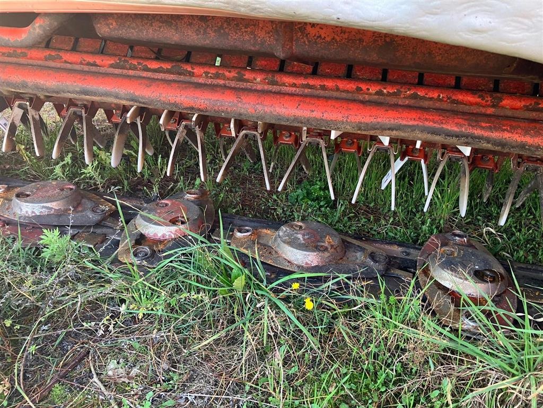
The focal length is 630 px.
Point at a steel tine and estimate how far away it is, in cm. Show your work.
Position in the image: (201, 143)
Endpoints: (198, 113), (203, 180)
Size in the image = √((203 - 198)² + (180 - 113)²) = 67 px
Actual size ≈ 15.0 cm
Depth = focal length × actual size / size in the image = 630 × 15.0 / 67 = 141.0 cm
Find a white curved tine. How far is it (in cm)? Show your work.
Position in the image: (392, 178)
Endpoints: (391, 145), (393, 210)
Size in the image = √((393 - 391)² + (210 - 145)²) = 65 px
Actual size ≈ 14.0 cm
Depth = focal length × actual size / size in the image = 630 × 14.0 / 65 = 135.7 cm
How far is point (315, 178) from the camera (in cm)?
170.2
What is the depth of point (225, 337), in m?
1.19
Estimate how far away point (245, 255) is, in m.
1.34
